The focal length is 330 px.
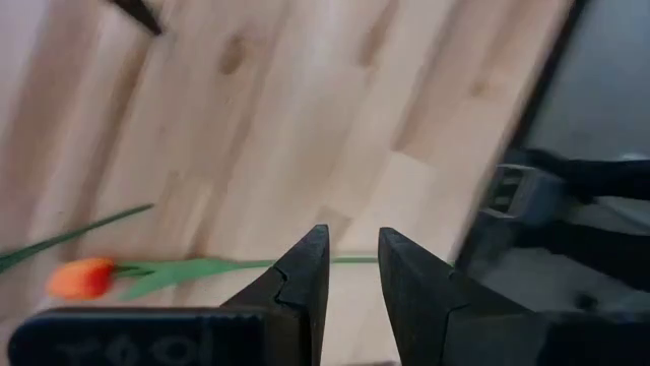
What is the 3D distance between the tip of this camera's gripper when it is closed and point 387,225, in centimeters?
19.8

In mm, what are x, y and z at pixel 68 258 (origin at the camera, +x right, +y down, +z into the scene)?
(-228, 64, 288)

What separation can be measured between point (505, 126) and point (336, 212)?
0.565ft

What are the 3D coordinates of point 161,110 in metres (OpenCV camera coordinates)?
(-0.140, -0.064, 0.278)

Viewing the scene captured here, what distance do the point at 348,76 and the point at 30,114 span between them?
0.27 m

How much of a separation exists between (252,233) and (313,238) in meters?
0.21

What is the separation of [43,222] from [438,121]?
0.36 meters

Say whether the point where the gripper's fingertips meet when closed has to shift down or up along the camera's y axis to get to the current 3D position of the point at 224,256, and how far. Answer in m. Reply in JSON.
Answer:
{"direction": "down", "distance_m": 0.044}

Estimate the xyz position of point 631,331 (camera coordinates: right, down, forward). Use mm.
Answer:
(33, 16, 35)

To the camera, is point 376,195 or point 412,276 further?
point 376,195

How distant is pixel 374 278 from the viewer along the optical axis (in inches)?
12.05

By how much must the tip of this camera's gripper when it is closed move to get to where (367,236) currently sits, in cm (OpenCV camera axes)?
(2.7, 2.7, 19.2)

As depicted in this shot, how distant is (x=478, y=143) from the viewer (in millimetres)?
298

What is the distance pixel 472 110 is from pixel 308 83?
0.488 ft

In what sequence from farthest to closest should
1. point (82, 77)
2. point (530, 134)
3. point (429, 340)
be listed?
1. point (530, 134)
2. point (82, 77)
3. point (429, 340)

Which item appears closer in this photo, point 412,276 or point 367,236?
point 412,276

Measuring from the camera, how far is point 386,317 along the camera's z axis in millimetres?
311

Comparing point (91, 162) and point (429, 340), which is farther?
point (91, 162)

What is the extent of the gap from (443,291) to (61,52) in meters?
0.34

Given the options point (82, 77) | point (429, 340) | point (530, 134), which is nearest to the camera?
point (429, 340)

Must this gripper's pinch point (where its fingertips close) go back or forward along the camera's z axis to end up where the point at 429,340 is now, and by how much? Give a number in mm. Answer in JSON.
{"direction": "back", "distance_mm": 43}

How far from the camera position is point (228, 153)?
28.6 centimetres

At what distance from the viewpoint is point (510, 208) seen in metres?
0.26

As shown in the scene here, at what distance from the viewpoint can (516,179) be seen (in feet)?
0.86

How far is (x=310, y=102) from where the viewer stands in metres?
0.28

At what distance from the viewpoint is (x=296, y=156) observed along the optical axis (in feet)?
0.95

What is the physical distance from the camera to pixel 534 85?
29.6 centimetres
